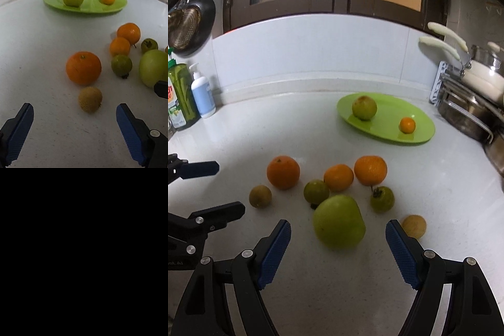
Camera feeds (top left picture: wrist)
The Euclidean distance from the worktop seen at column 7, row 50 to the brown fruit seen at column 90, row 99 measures one hundred sixty-three millimetres.
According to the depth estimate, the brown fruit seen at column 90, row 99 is one hundred thirty-eight millimetres from the camera.
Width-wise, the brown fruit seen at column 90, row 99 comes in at twenty-four millimetres.
